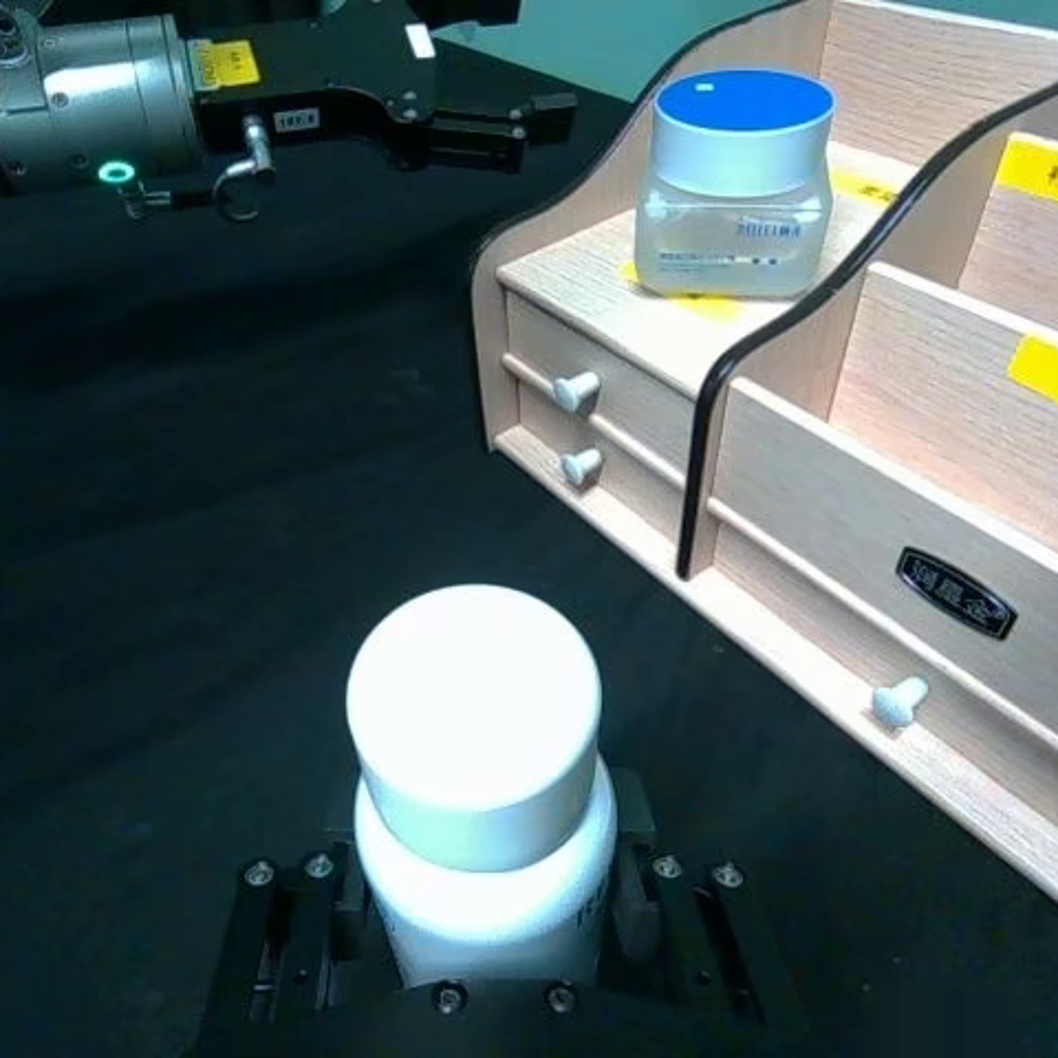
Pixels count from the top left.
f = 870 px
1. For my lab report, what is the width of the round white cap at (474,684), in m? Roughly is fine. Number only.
0.03
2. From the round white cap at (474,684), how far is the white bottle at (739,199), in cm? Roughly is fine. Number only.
21
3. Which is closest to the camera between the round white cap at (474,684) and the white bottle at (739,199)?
round white cap
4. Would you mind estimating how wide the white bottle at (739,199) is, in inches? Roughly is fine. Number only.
2
